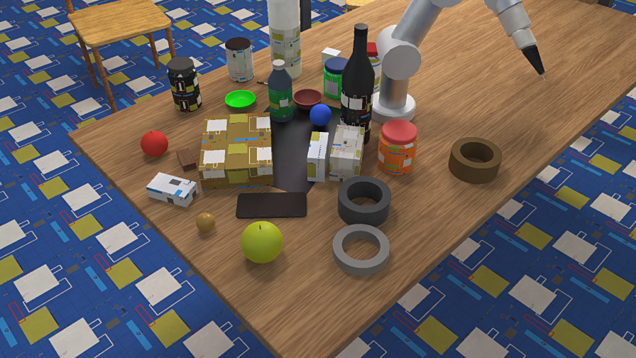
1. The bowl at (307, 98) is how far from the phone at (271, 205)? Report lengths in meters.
0.42
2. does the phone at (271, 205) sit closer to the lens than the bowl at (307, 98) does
yes
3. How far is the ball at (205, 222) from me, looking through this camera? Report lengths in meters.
1.05
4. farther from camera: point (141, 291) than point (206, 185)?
yes
